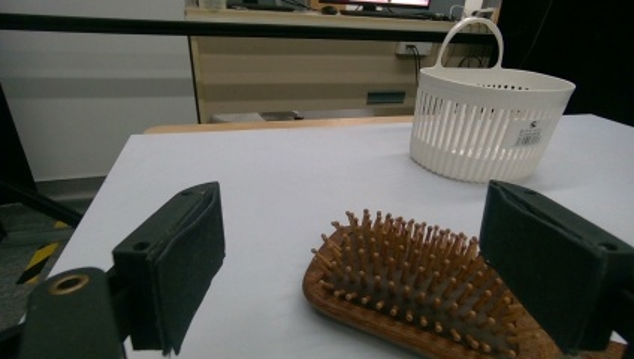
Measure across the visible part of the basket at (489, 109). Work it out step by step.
Real size ≈ 14.5 cm
Edge pixels: (421, 76), (549, 138)
Apparent size = √((549 − 421)² + (138 − 76)²) = 142 px
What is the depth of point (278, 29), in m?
1.084
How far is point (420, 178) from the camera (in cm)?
35.0
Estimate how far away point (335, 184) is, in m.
0.328
